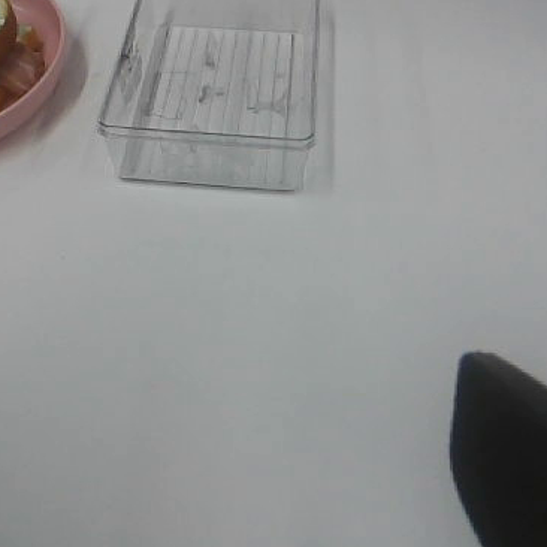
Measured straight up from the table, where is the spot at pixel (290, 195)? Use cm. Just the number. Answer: 0.0
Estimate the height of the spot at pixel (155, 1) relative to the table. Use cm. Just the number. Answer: 2.2
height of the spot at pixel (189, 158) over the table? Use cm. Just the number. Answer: 2.1
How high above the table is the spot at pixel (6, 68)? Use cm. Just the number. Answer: 2.9
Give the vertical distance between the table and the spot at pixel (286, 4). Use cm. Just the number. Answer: 2.1
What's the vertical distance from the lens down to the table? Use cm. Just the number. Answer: 35.2
